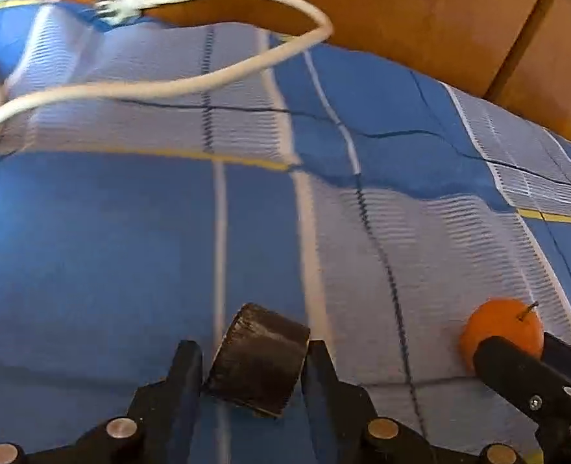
> what is distance of the point at column 281, row 407 to the camera
about 4 inches
> how far away is the point at column 187, row 285 from the camera in this shot
about 6 inches
> So how far away from us is the point at column 32, row 190 in this picture?
about 5 inches
